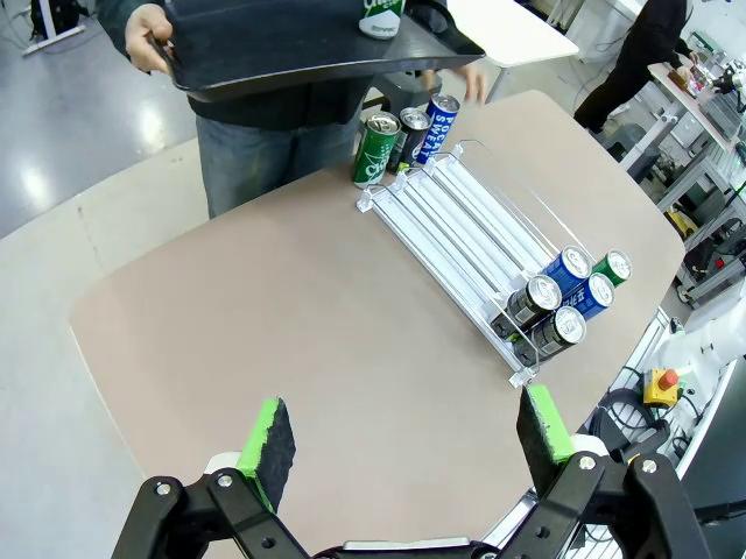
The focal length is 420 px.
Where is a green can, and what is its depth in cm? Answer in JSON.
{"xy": [381, 125], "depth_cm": 59.5}
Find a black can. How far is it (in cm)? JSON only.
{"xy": [540, 296], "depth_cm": 52.1}
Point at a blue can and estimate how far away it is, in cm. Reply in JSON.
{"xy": [444, 107], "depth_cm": 64.6}
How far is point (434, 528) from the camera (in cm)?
47.7
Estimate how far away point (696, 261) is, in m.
2.012
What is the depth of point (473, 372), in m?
0.589
